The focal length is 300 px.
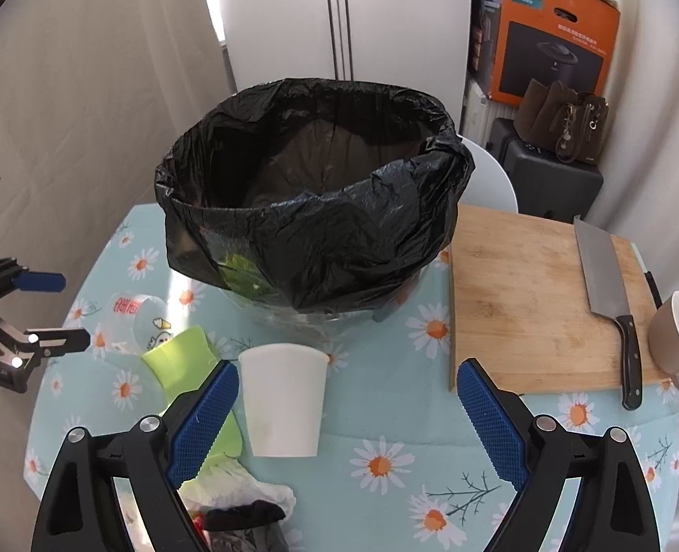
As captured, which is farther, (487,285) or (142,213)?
(142,213)

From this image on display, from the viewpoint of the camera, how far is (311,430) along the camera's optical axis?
20.8 centimetres

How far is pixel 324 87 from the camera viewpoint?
10.90 inches

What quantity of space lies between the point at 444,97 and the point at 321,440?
1.264 meters

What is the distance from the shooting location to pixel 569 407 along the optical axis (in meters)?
0.216

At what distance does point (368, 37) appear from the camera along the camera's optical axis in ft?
2.809

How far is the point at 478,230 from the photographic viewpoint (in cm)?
34.3

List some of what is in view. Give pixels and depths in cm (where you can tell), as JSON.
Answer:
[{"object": "wooden cutting board", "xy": [527, 299], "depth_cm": 27.9}, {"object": "black bag", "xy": [310, 190]}, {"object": "white paper cup", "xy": [283, 400], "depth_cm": 20.7}, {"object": "dark wrapper", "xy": [249, 543]}, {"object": "cleaver", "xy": [607, 291]}, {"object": "orange box", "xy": [555, 37]}]

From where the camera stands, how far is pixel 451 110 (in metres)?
1.046

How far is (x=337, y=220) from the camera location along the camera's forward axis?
12.9 cm

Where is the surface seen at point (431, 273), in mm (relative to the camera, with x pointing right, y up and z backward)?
(107, 4, -333)

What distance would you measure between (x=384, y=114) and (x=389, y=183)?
197 millimetres

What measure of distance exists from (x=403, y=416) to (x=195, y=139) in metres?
0.326

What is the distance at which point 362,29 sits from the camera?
2.726 ft

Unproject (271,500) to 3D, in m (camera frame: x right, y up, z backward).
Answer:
(-0.061, -0.199, -0.201)

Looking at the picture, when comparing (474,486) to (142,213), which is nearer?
(474,486)

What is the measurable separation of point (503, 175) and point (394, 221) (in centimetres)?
36.4

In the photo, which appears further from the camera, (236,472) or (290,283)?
(236,472)
